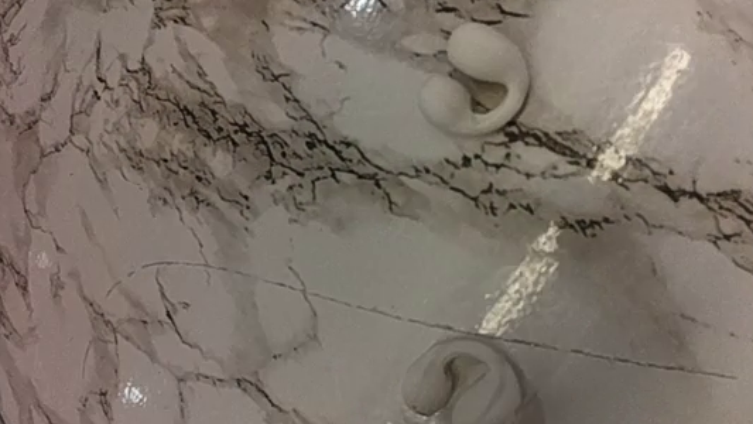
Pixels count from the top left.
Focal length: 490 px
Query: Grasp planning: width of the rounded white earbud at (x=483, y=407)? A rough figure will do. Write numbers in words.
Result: three centimetres
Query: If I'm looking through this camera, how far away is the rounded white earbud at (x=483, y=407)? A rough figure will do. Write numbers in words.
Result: eleven centimetres
